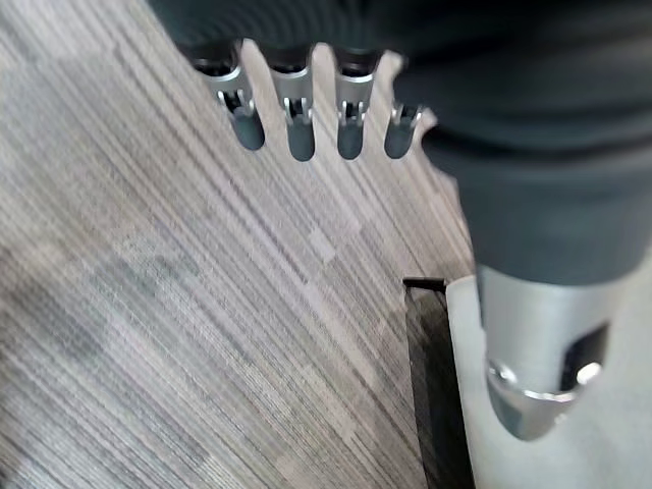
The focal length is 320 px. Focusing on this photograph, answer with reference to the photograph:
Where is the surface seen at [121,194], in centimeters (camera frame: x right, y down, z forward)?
(-27.4, -8.9, 41.7)

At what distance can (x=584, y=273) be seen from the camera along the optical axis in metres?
0.07

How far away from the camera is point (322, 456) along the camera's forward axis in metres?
0.55

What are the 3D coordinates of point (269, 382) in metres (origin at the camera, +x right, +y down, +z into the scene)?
(-0.100, 0.190, 0.504)

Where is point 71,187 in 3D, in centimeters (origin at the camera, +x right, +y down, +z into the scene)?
(-31.3, -8.9, 38.5)

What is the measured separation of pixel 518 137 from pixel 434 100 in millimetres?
17

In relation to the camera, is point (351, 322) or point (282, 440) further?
point (351, 322)

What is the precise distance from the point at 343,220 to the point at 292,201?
0.13 m

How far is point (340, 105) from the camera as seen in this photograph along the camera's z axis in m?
0.14

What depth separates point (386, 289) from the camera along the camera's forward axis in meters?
0.74

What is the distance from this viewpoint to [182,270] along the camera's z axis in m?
0.45

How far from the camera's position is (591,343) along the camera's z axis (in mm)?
85

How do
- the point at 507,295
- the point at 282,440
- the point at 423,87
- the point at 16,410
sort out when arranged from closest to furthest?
1. the point at 423,87
2. the point at 507,295
3. the point at 16,410
4. the point at 282,440

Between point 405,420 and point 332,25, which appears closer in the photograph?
point 332,25

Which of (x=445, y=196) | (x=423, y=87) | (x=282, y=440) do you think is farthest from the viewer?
(x=445, y=196)

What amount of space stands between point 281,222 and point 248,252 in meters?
0.09

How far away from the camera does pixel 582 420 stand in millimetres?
448

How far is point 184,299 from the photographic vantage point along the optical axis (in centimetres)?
44.4

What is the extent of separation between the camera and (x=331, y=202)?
0.67 m

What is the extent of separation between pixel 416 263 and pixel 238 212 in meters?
0.50

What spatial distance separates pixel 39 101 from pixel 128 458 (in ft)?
1.43

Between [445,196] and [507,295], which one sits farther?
[445,196]

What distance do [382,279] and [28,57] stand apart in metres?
0.67
